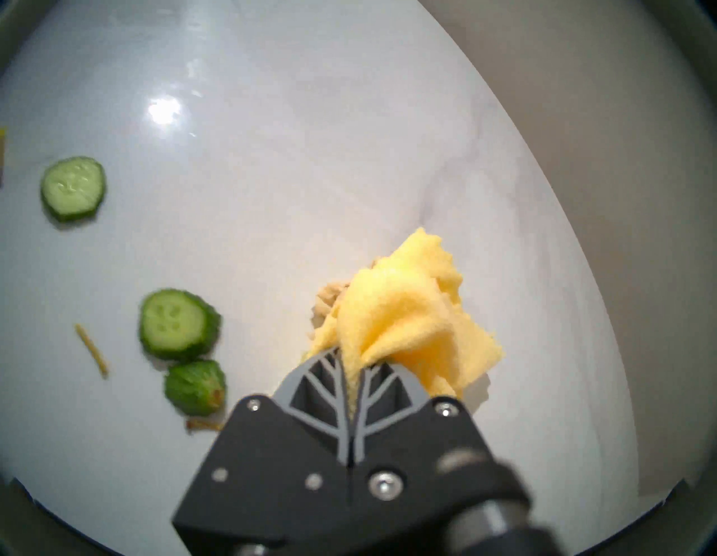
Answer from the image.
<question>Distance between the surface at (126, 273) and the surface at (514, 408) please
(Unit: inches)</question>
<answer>10.1 inches or so.</answer>
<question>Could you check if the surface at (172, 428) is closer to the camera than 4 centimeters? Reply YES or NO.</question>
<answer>NO</answer>
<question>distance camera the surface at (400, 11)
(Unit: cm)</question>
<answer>That's 43.6 centimeters.</answer>
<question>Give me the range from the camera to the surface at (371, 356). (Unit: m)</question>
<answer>About 0.093 meters.</answer>
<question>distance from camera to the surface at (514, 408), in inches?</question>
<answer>7.7 inches, roughly.</answer>
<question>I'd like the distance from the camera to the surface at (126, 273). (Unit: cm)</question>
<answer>Its depth is about 9.1 centimeters.</answer>
